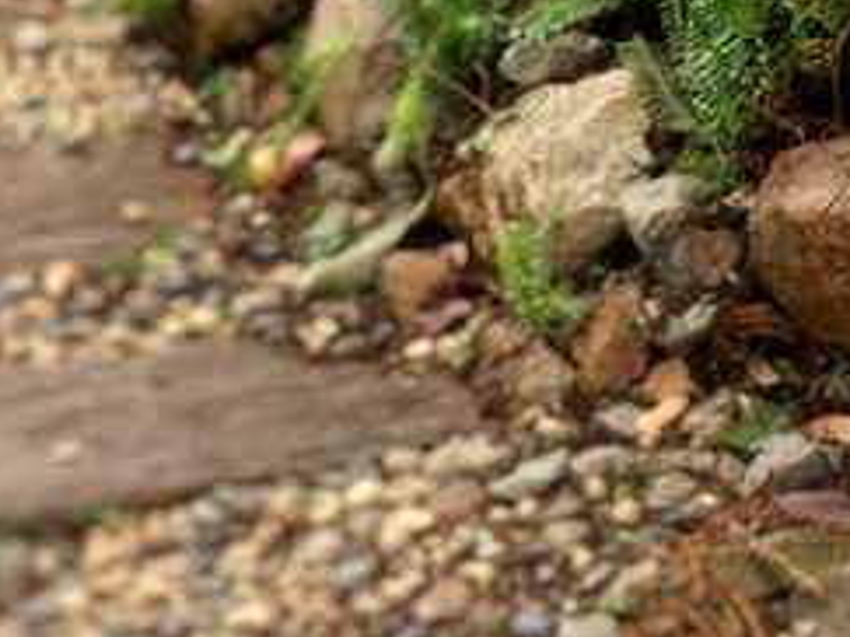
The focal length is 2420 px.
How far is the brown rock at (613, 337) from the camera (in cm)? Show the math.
Edge pixels: (614, 282), (614, 394)
Physical size ≈ 19.9 cm
Apparent size = 394 - 282 = 112 px
Distance from the camera = focal length * physical size / apparent size = 2420 * 19.9 / 112 = 430.0 cm
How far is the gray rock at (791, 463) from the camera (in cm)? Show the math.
Edge pixels: (741, 481), (831, 466)
Physical size ≈ 14.5 cm
Apparent size = sqrt((831 - 741)^2 + (481 - 466)^2) = 91 px
Distance from the camera = focal length * physical size / apparent size = 2420 * 14.5 / 91 = 385.6 cm
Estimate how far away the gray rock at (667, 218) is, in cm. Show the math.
Edge pixels: (635, 248), (717, 185)
Physical size ≈ 18.4 cm
Apparent size = sqrt((717 - 635)^2 + (248 - 185)^2) = 103 px
Distance from the camera = focal length * physical size / apparent size = 2420 * 18.4 / 103 = 432.3 cm
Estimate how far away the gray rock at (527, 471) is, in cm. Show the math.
Edge pixels: (486, 490), (569, 459)
Physical size ≈ 14.8 cm
Apparent size = sqrt((569 - 486)^2 + (490 - 459)^2) = 89 px
Distance from the camera = focal length * physical size / apparent size = 2420 * 14.8 / 89 = 402.4 cm
